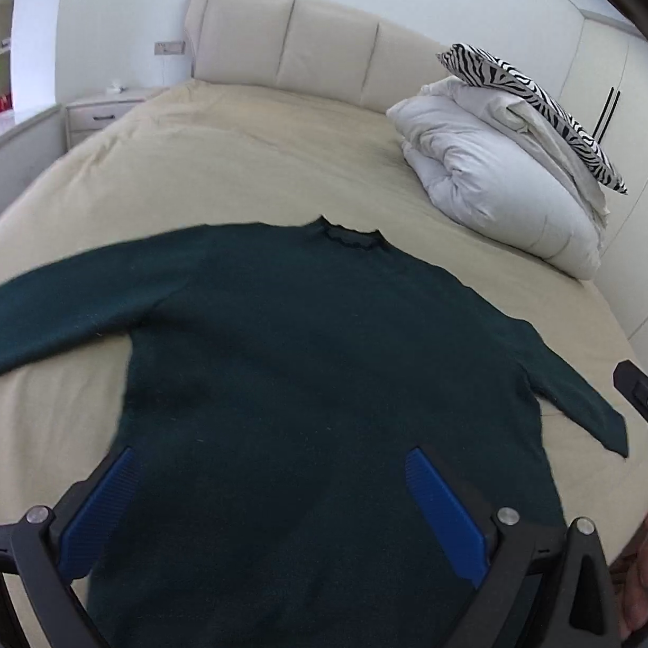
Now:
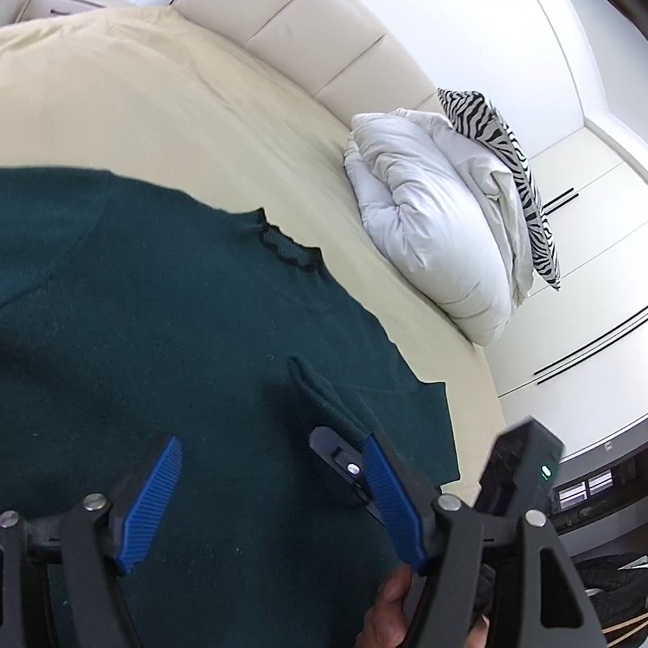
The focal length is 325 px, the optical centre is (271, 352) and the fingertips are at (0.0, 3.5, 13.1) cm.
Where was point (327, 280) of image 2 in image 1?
[390, 251]
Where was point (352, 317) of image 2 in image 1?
[421, 273]
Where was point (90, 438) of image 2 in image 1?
[226, 360]
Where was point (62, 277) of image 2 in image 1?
[195, 283]
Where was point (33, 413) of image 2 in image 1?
[190, 349]
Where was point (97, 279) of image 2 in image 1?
[217, 281]
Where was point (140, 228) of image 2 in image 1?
[237, 250]
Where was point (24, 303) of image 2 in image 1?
[176, 297]
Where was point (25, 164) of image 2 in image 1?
[152, 233]
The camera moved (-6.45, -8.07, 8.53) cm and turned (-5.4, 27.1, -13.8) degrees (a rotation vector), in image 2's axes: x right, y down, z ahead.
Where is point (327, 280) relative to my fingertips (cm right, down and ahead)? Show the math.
Match in image 1: (390, 251)
Lens distortion: too large to triangulate
Estimated depth: about 35.7 cm
Right of the camera: about 6.4 cm
Down from the camera: about -8.2 cm
Offset = (right, down, depth) - fingertips = (6.4, -8.2, 35.7) - (0.0, 3.5, 13.1) = (6.4, -11.7, 22.6) cm
Between the fingers? no
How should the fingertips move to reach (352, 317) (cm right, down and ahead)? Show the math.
Match in image 1: (421, 273)
Lens distortion: too large to triangulate
Estimated depth: about 36.4 cm
Right of the camera: about 9.3 cm
Down from the camera: about -4.1 cm
Offset = (right, down, depth) - fingertips = (9.3, -4.1, 36.4) - (0.0, 3.5, 13.1) = (9.3, -7.6, 23.3) cm
Between the fingers? no
